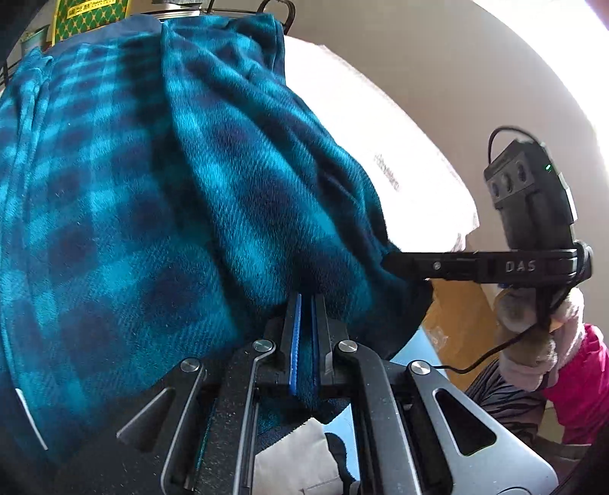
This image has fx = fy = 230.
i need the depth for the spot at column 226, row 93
approximately 16.0 centimeters
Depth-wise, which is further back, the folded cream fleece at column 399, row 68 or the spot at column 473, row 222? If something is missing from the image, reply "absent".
absent
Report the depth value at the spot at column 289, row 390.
approximately 6.3 centimeters
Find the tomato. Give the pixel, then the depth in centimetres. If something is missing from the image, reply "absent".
absent
